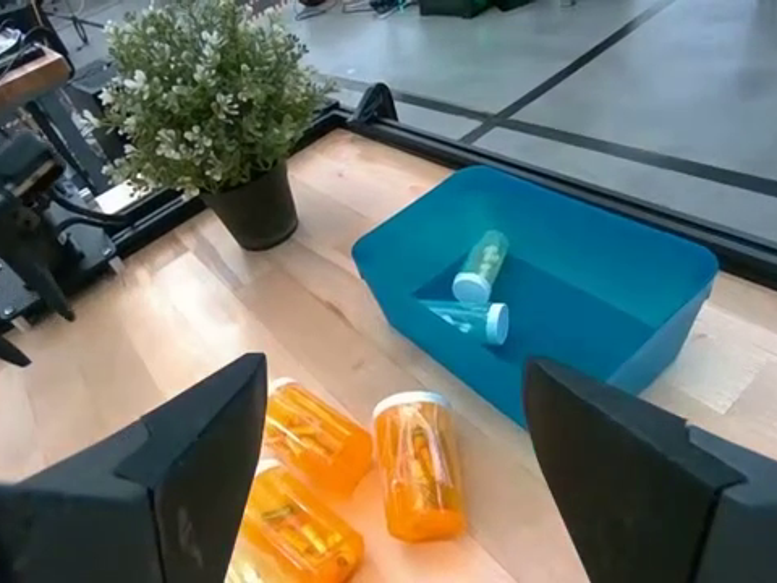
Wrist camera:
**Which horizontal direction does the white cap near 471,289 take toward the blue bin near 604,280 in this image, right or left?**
right

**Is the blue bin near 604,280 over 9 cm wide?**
Yes

